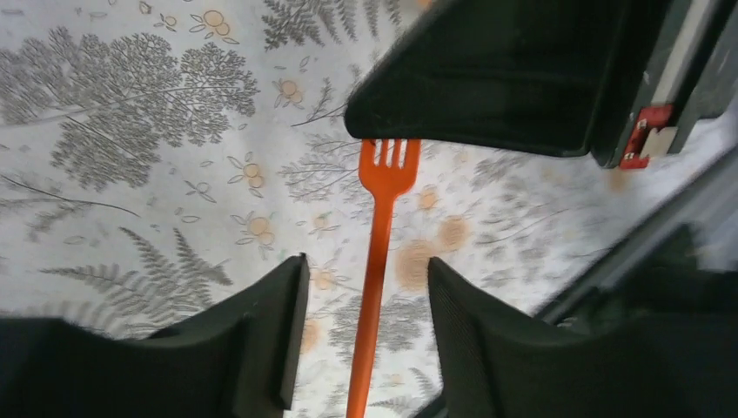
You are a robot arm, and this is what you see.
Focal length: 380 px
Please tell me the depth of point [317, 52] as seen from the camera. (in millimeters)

~259mm.

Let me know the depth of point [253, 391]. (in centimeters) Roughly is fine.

~9cm.

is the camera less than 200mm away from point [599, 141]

Yes.

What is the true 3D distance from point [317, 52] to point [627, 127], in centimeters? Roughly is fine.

~21cm.

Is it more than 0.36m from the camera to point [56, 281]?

No.

